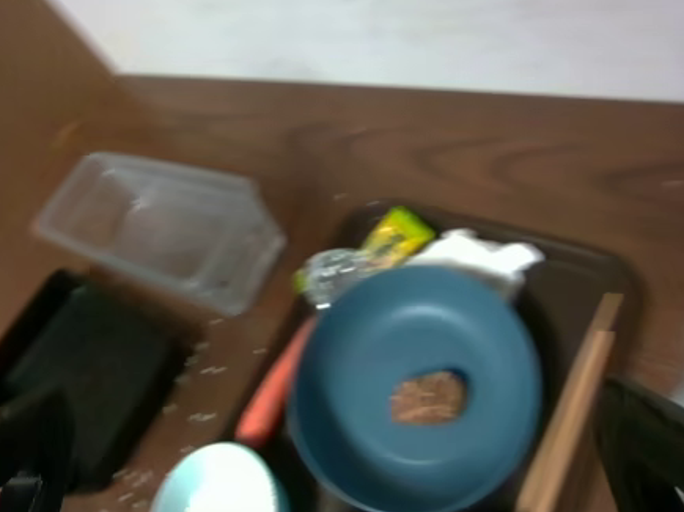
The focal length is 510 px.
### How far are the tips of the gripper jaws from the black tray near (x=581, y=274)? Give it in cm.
approximately 41.1 cm

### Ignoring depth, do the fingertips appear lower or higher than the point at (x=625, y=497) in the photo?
higher

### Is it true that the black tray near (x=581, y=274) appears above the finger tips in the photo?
yes

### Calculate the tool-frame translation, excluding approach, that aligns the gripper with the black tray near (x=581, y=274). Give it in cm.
right: 21.2 cm, then down: 14.6 cm

